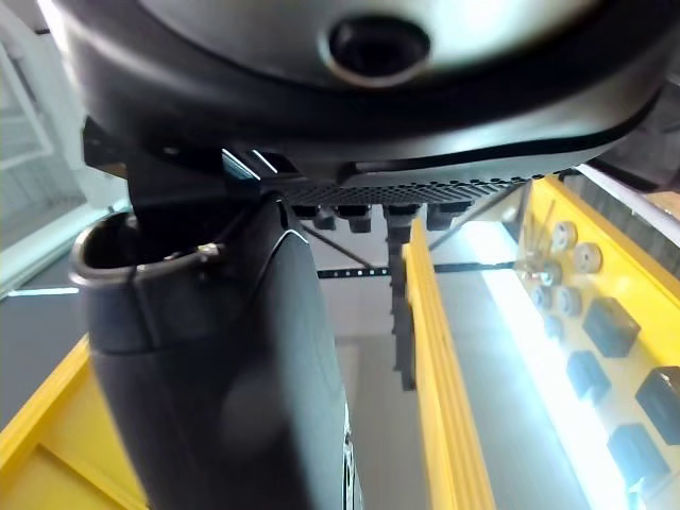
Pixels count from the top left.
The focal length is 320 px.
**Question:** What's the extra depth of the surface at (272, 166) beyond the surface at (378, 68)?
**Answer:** 2.3 cm

